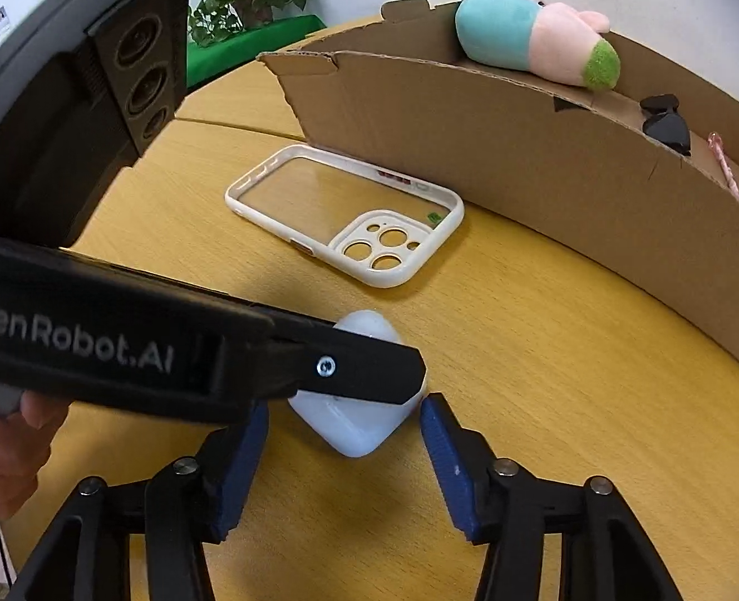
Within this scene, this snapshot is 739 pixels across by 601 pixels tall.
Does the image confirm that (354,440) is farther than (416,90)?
No

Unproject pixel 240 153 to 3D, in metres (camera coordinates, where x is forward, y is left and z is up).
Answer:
(0.259, 0.108, 0.126)

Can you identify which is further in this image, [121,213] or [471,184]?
[121,213]

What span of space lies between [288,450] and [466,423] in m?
0.07

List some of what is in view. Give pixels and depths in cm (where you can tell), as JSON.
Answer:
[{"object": "clear phone case", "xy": [348, 216]}, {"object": "plush toy", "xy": [532, 38]}, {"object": "cardboard box", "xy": [515, 160], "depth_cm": 13.6}]

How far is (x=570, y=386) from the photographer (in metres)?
0.12

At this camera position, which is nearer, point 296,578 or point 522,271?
point 296,578

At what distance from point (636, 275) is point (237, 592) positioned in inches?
8.80

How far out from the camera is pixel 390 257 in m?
0.17

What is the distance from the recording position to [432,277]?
157 mm

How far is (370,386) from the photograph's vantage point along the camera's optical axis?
92mm

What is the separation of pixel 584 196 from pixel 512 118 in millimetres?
46

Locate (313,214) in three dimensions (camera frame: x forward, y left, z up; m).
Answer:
(0.193, 0.032, 0.050)

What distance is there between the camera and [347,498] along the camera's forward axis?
0.11 m

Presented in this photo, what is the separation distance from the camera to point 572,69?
23.6cm

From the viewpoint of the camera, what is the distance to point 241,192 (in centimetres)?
21.9

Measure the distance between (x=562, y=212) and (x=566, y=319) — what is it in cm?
5.0

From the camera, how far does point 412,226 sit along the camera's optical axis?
0.572 ft
